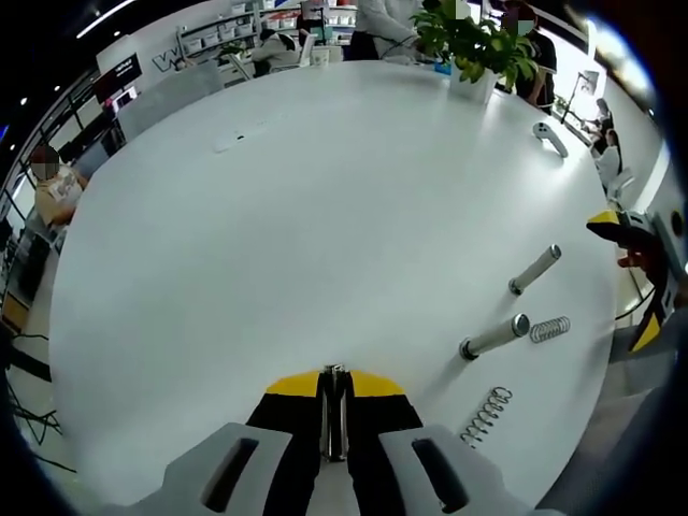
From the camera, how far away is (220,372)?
130mm

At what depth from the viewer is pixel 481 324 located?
143 millimetres

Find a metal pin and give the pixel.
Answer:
[335, 413]

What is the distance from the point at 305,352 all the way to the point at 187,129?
22.48 inches

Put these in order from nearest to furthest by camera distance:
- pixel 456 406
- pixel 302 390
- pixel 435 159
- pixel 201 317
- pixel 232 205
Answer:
pixel 302 390, pixel 456 406, pixel 201 317, pixel 232 205, pixel 435 159

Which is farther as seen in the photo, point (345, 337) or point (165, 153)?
point (165, 153)

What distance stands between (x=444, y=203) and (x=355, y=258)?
0.115 meters

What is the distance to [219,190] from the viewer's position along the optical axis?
22.8 centimetres

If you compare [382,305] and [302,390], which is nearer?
[302,390]

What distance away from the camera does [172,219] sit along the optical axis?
210mm

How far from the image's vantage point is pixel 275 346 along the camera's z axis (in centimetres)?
14.1

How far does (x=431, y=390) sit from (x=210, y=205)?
0.267 m

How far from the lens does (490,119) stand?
14.92 inches

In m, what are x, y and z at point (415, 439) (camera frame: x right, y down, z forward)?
(0.024, 0.054, 0.054)

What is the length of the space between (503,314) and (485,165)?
0.227 m

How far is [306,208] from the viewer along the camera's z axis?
0.672 ft

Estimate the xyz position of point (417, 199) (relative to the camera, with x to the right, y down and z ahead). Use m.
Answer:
(0.077, -0.067, 0.210)

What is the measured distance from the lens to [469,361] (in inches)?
5.11
